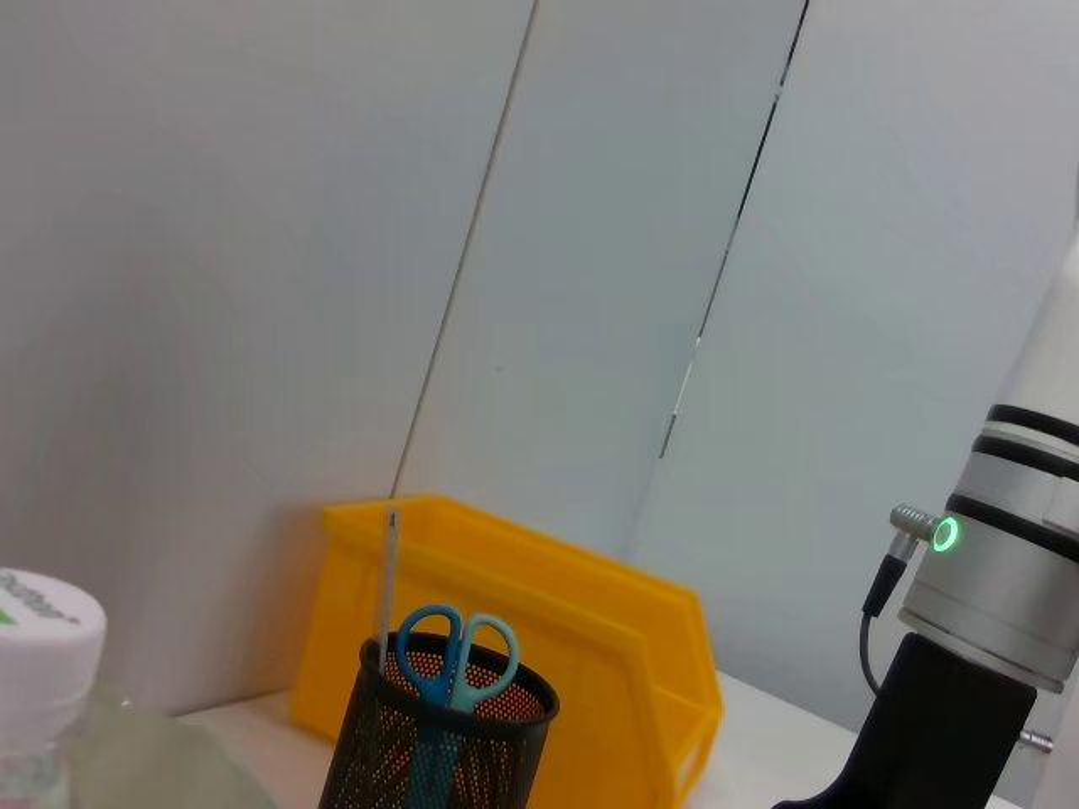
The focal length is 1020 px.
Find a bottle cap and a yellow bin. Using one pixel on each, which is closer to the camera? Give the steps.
Bottle cap: at (39, 627), depth ≈ 16.2 cm
Yellow bin: at (557, 634), depth ≈ 49.5 cm
Depths: 16.2 < 49.5
Closer: bottle cap
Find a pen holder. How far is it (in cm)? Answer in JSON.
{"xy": [442, 742], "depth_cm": 37.2}
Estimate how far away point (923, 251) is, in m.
0.893
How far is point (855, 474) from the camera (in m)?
0.912
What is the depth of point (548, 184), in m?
0.667
